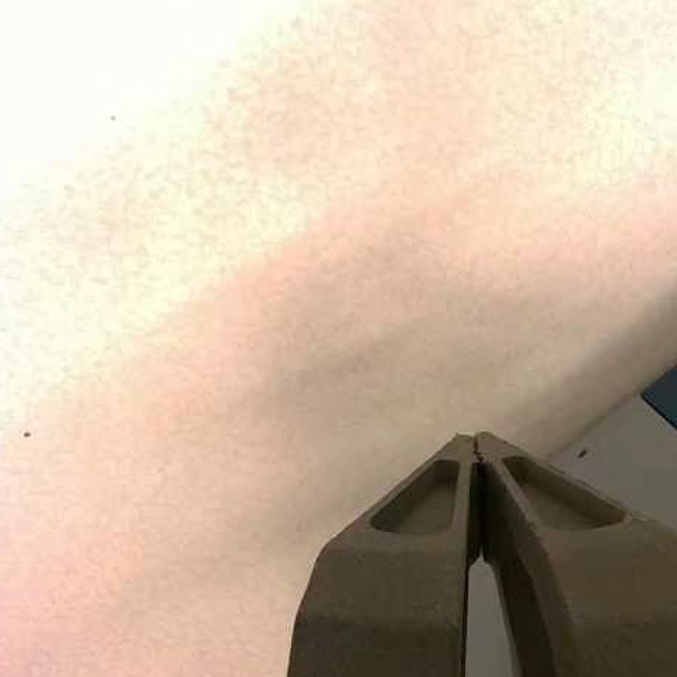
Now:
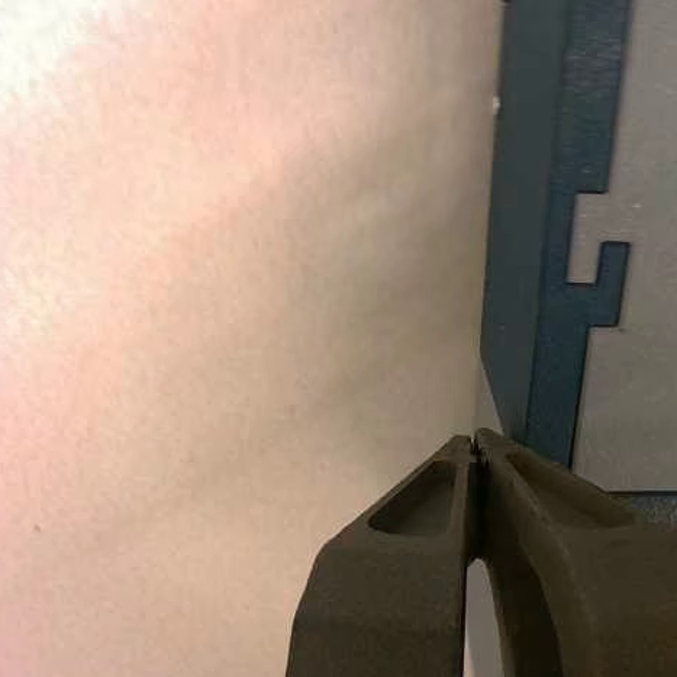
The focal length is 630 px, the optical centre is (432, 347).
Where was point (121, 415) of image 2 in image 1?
[193, 659]
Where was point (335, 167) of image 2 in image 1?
[409, 468]
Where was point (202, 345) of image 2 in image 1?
[275, 604]
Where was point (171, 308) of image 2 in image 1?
[253, 571]
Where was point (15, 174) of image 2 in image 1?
[139, 459]
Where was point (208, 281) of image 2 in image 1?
[288, 552]
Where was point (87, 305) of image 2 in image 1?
[181, 565]
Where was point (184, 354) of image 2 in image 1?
[259, 610]
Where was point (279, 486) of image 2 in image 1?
out of view
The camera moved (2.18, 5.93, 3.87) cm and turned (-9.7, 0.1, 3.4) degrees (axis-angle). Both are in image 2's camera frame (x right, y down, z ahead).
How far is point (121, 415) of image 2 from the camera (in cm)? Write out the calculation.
In image 1: (193, 659)
Lens distortion: small
Corrected for the turn = (193, 659) rotated by (9.7, -0.1, -3.4) degrees = (222, 548)
Disparity in y = 548 - 415 = 133 px
Pixels from centre = 548 - 347 = 201 px
Depth = (focal length * move down - pixels from centre * move ahead) / disparity = (630 * 5.93 - 201 * 3.87) / 133 = (3735.9 - 777.87) / 133 = 2958.03 / 133 = 22.2 cm
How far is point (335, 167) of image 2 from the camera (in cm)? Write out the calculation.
In image 1: (409, 468)
Lens distortion: small
Corrected for the turn = (409, 468) rotated by (9.7, -0.1, -3.4) degrees = (412, 361)
Disparity in y = 361 - 167 = 194 px
Pixels from centre = 361 - 347 = 14 px
Depth = (focal length * move down - pixels from centre * move ahead) / disparity = (630 * 5.93 - 14 * 3.87) / 194 = (3735.9 - 54.18) / 194 = 3681.72 / 194 = 19.0 cm
